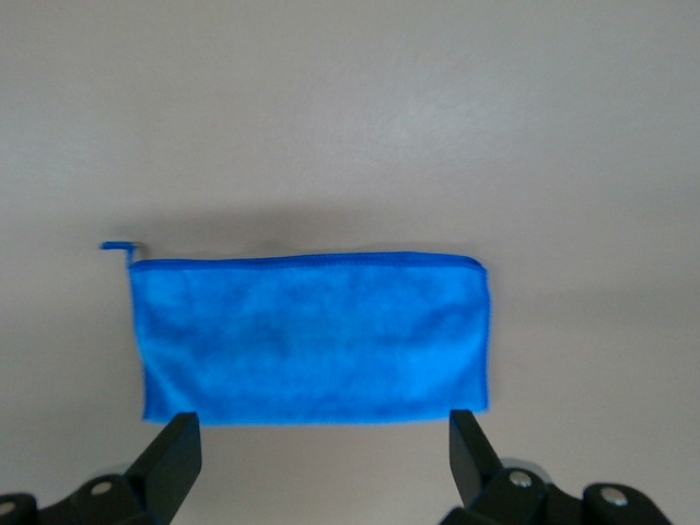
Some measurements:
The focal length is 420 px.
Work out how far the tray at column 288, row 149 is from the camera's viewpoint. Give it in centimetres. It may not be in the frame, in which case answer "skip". skip
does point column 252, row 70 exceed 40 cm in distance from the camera No
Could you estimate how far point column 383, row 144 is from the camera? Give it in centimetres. Approx. 31.7 cm
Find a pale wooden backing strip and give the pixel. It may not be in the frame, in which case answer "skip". skip
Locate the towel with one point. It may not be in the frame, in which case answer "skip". column 312, row 340
